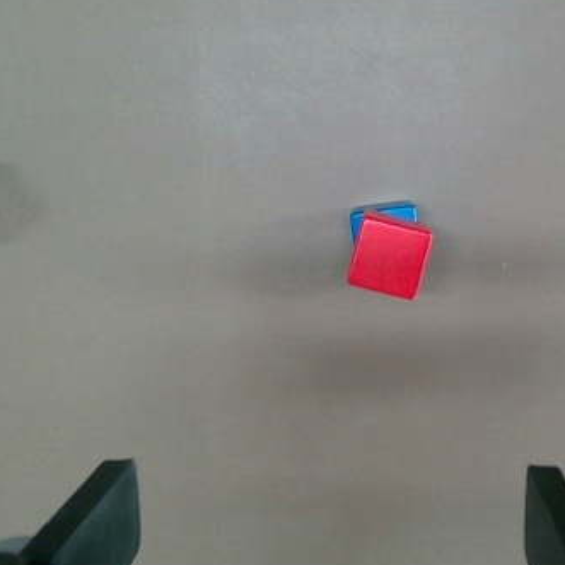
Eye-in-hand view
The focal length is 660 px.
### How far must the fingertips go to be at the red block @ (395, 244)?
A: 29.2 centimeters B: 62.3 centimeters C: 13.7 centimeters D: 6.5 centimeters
A: 29.2 centimeters

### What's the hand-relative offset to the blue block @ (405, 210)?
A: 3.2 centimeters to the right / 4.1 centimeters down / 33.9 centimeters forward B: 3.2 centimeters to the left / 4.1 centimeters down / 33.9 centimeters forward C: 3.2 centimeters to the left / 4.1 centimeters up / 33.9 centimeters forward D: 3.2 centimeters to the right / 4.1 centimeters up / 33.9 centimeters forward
D: 3.2 centimeters to the right / 4.1 centimeters up / 33.9 centimeters forward

